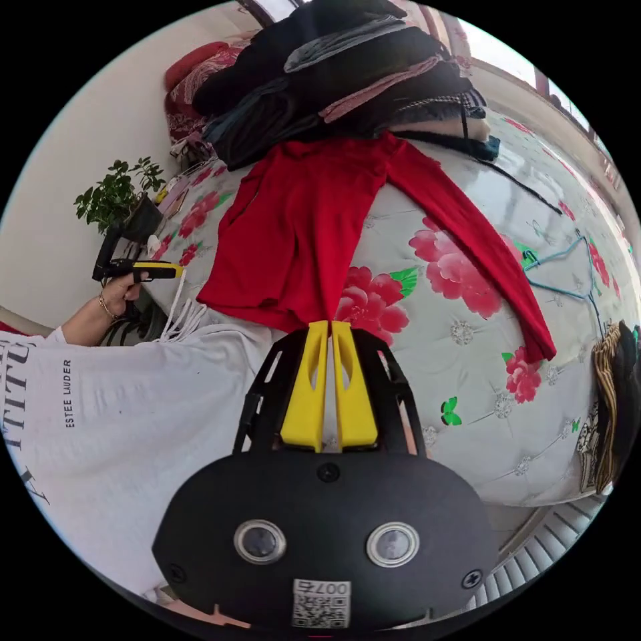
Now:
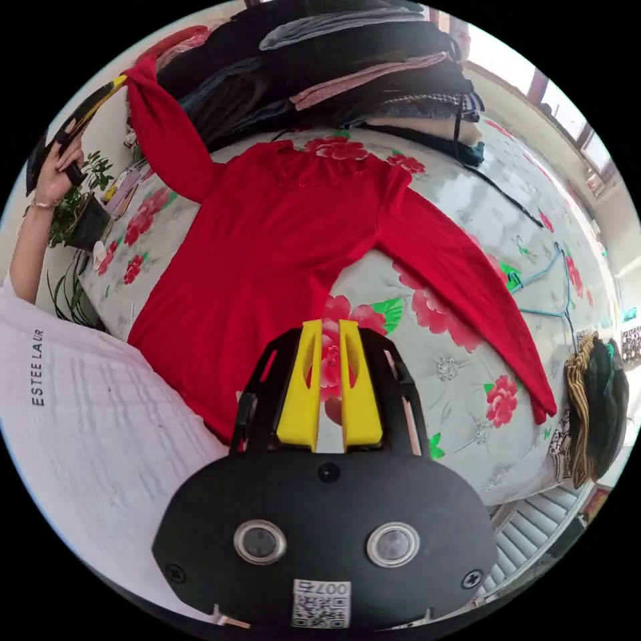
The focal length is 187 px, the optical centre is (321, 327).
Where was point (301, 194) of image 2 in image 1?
[332, 191]
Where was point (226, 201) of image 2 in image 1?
[271, 198]
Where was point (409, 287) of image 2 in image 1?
[424, 259]
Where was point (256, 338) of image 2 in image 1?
[291, 299]
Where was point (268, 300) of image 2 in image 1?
[303, 269]
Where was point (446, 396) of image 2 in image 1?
[462, 360]
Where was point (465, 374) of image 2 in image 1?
[481, 340]
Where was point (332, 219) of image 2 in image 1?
[357, 208]
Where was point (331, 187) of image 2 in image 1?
[357, 184]
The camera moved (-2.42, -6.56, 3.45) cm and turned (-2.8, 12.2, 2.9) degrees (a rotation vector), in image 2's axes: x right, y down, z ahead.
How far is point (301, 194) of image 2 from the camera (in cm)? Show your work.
Match in image 1: (332, 191)
Lens distortion: too large to triangulate
Depth ~ 26.5 cm
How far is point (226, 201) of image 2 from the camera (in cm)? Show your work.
Match in image 1: (271, 198)
Lens distortion: too large to triangulate
Depth ~ 27.2 cm
